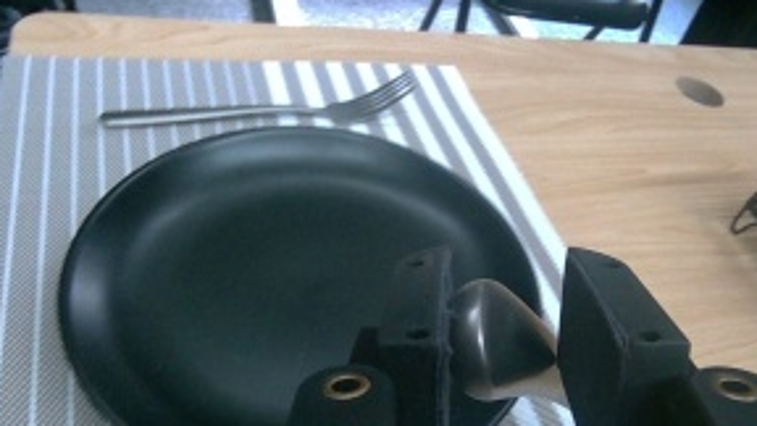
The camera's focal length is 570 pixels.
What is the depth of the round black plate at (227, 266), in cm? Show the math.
Physical size ≈ 20.6 cm
Edges: (82, 379), (449, 174)
Size in pixels = √((449 - 82)² + (379 - 174)²) = 420 px
Distance = focal length × physical size / size in pixels = 570 × 20.6 / 420 = 28.0 cm
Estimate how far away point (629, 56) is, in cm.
55.7
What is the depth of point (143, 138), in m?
0.333
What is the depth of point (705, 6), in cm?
148.4
